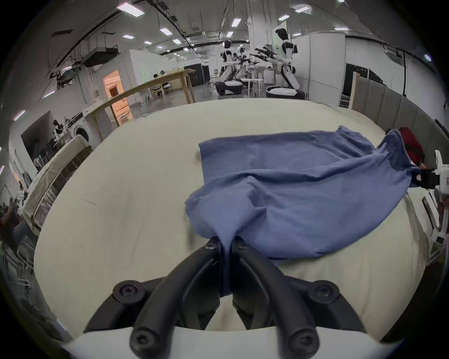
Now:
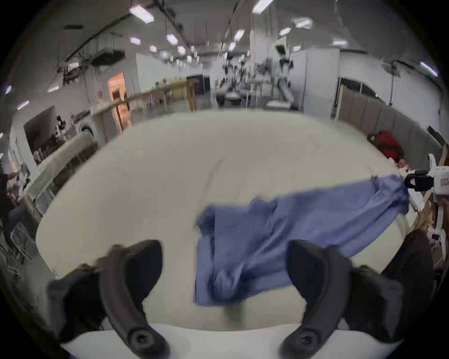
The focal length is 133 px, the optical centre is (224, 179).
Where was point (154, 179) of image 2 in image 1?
[123, 217]
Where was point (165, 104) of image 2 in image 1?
[163, 96]
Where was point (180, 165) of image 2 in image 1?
[155, 195]
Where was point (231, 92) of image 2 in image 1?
[231, 80]
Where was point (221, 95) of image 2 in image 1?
[221, 84]
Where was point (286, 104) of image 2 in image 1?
[291, 91]
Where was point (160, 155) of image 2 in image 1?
[135, 173]
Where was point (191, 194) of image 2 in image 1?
[167, 255]
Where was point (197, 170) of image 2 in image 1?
[176, 206]
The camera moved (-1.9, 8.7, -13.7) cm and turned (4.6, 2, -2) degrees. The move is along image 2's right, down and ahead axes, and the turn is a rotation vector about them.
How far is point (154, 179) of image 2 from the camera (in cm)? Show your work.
Same point in image 1: (123, 217)
Lens distortion: too large to triangulate
Estimated depth ≈ 33.4 cm
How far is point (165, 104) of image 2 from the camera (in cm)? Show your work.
Same point in image 1: (163, 96)
Lens distortion: too large to triangulate
Estimated depth ≈ 527.9 cm
